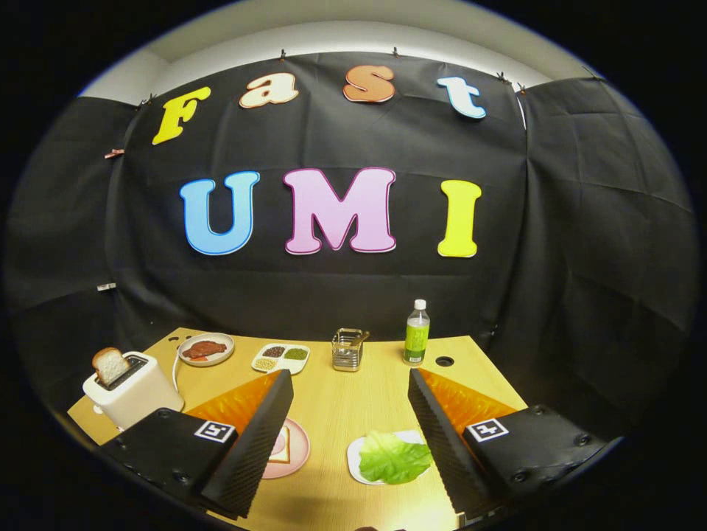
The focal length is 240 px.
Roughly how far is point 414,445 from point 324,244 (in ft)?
2.302

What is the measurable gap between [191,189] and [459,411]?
3.372 feet

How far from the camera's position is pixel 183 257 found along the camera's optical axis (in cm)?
79.0

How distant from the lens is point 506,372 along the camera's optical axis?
0.827 meters

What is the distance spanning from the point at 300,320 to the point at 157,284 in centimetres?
68.7

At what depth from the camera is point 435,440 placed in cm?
7.3

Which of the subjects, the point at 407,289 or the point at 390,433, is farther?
the point at 407,289

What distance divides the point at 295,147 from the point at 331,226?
1.144 ft

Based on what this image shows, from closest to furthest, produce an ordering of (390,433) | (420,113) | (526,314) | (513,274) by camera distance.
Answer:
(390,433) < (420,113) < (526,314) < (513,274)

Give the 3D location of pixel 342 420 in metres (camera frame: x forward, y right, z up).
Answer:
(0.406, -0.024, -0.369)

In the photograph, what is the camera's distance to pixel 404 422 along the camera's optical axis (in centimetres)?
39.1

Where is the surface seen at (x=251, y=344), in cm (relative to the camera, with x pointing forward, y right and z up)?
(76.5, -36.5, -31.7)

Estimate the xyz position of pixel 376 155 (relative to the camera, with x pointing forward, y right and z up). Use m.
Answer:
(0.747, 0.078, 0.430)

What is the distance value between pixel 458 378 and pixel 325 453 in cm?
40.2

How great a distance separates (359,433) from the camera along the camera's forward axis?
0.365 meters

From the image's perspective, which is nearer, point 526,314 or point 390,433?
point 390,433

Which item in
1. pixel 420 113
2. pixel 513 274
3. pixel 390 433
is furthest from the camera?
pixel 513 274

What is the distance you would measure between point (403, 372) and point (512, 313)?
616 mm

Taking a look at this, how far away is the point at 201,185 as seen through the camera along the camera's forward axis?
740mm

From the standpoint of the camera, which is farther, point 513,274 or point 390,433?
point 513,274

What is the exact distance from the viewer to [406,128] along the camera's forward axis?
2.388 feet

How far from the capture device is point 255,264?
2.645ft

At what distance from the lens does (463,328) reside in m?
0.892
